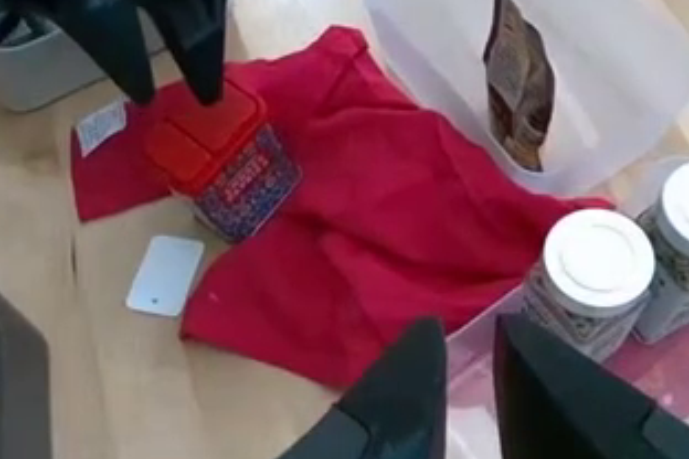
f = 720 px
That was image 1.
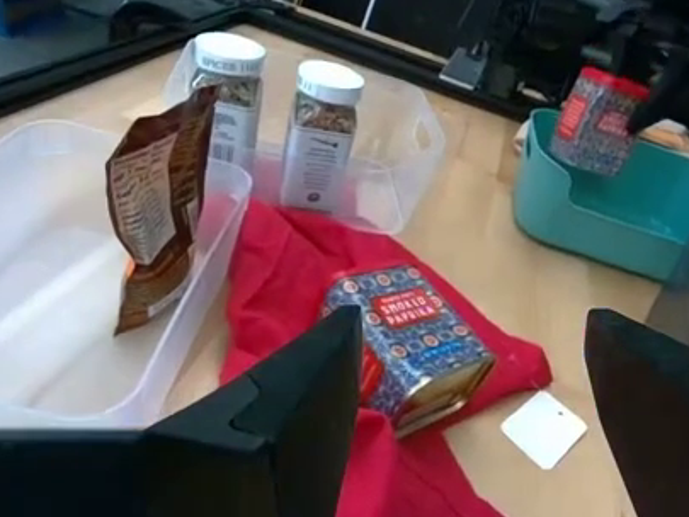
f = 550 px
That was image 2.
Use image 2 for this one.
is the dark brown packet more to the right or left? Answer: Left.
